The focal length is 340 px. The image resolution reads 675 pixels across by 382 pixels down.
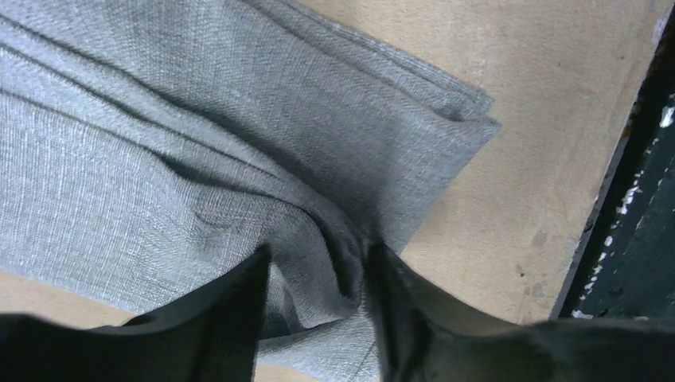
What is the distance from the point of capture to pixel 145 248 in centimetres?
14.9

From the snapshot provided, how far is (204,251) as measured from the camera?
0.474 ft

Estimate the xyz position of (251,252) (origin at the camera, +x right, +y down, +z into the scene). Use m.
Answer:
(-0.038, 0.024, 0.141)

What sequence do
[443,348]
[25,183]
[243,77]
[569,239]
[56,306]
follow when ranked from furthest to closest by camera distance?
[56,306], [569,239], [25,183], [243,77], [443,348]

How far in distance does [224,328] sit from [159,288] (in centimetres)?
9.2

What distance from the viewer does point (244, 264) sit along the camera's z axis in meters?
0.12

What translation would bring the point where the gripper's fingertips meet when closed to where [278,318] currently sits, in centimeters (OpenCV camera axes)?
(-2.2, 3.3, 1.2)

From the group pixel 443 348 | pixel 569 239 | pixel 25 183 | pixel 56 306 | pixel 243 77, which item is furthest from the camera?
pixel 56 306

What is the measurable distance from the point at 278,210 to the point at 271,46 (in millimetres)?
58

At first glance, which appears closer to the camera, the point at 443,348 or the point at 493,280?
the point at 443,348

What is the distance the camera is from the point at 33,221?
0.457ft

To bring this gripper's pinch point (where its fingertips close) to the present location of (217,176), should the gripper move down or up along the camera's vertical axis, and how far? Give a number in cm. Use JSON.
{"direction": "up", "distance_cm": 3.2}

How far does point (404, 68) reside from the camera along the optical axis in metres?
0.11

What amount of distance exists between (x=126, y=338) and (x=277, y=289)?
0.10 meters

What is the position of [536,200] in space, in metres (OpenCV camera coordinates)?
(0.079, 0.003, 0.138)

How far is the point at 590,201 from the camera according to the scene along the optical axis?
13.9 cm

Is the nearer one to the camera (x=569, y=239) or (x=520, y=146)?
(x=520, y=146)

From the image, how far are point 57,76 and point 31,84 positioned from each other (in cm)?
1.0

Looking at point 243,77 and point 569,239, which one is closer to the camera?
point 243,77

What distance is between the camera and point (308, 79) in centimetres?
10.9

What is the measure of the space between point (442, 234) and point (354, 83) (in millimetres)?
77

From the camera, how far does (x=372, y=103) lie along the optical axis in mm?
112

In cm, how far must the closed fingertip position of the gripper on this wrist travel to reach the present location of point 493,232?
7.4

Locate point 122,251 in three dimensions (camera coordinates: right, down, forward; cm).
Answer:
(-9.7, 2.5, 15.0)

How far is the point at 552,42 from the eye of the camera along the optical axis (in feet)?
0.34

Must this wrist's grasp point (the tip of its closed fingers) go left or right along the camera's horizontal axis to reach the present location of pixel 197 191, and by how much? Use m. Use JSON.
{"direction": "left", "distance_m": 0.046}

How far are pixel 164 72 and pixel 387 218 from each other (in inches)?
3.70
